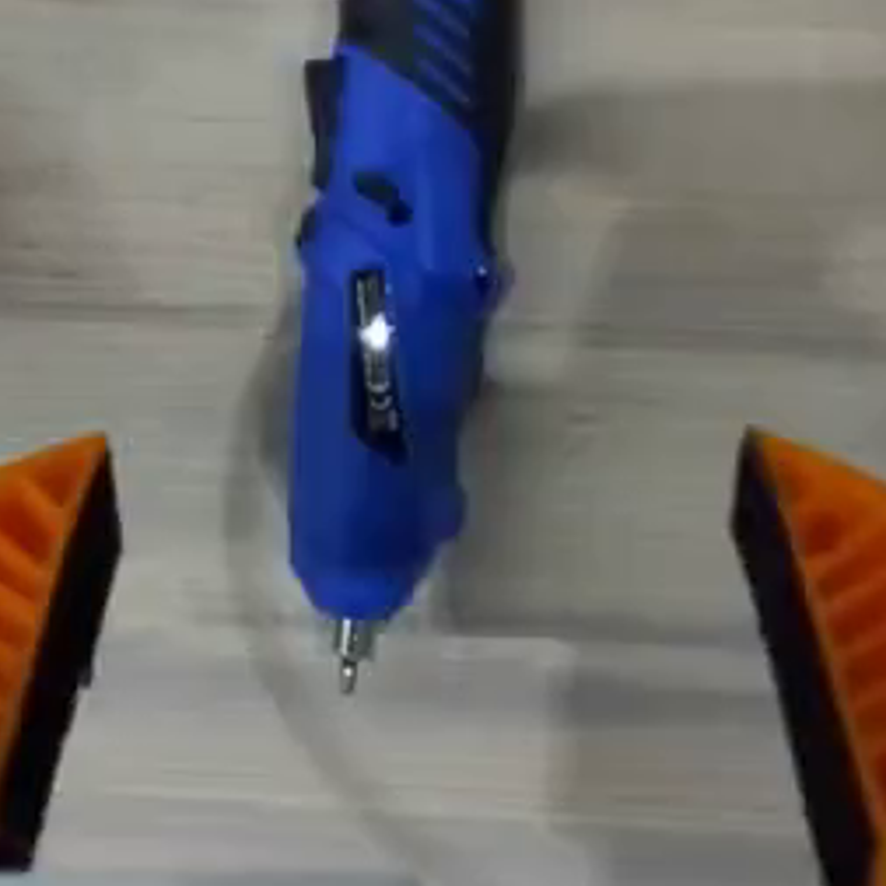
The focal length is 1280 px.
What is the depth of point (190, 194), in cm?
37.0
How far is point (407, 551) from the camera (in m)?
0.339
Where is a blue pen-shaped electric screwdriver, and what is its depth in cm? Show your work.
Pixel: (393, 250)
Edge pixels: (300, 263), (503, 279)
Apparent span = sqrt((503 - 300)^2 + (279 - 263)^2) = 204 px
Actual span: about 5.4 cm
Distance from the camera = focal length * actual span / apparent span = 1280 * 5.4 / 204 = 33.9 cm
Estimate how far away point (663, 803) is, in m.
0.388
